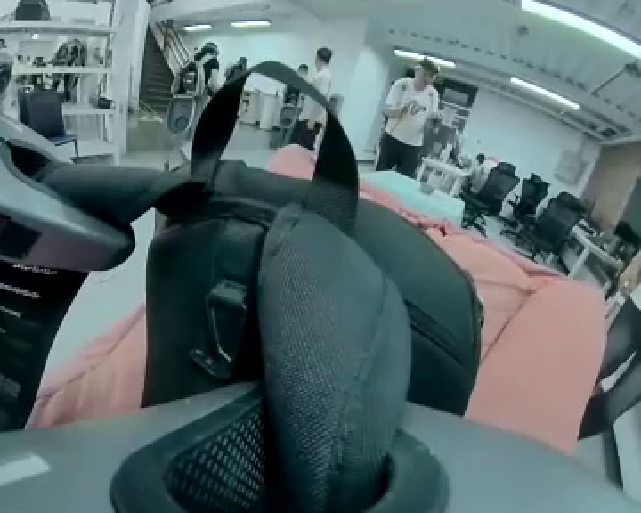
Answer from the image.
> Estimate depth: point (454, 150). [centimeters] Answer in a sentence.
Looking through the camera, point (454, 150) is about 429 cm away.
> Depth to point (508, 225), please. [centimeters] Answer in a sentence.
Point (508, 225) appears at a camera distance of 462 cm.
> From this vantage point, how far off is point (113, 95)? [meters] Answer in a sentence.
Measured from the camera, point (113, 95) is 2.27 m away.
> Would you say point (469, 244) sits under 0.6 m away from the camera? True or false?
true
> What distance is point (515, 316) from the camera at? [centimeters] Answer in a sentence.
The estimated depth of point (515, 316) from the camera is 39 cm.
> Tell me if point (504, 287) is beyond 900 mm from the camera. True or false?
false
